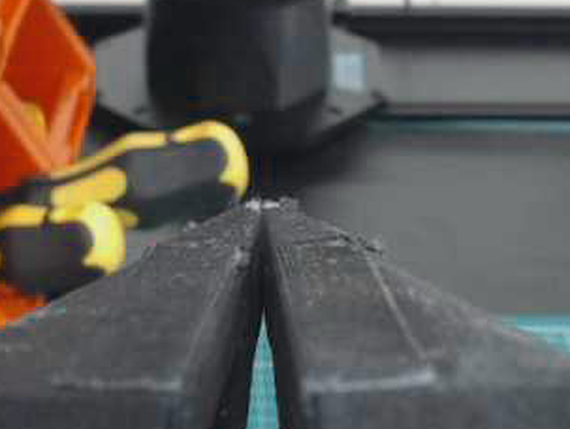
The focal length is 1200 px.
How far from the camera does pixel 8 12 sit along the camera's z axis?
368 millimetres

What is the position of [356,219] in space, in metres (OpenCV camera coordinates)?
(0.043, 0.003, 0.719)

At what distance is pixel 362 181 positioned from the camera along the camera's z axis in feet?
2.483

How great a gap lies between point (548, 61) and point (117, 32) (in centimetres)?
33.7

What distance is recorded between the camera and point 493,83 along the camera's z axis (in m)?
0.876

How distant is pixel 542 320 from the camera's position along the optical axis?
637mm

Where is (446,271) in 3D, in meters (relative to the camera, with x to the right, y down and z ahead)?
(0.091, 0.032, 0.677)

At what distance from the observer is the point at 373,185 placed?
0.755 metres

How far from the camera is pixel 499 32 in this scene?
3.103 ft

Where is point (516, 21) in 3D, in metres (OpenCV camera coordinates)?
(0.183, -0.153, 0.943)

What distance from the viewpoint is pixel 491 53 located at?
0.919m

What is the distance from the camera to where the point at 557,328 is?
632 mm

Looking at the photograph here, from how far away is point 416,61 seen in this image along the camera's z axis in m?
0.905
